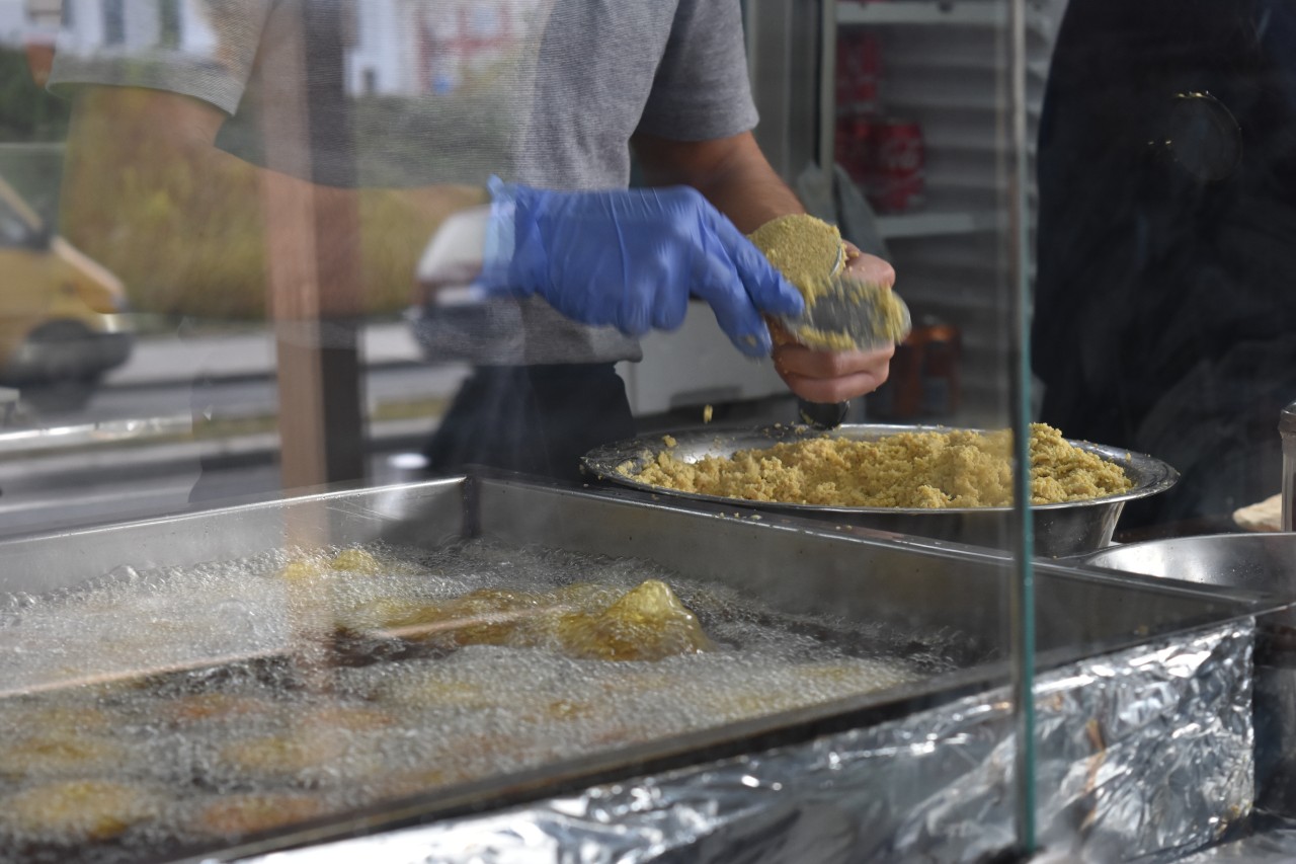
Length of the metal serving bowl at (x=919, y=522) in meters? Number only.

0.36

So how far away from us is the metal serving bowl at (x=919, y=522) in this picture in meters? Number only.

1.20

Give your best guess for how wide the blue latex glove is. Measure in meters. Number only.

0.09

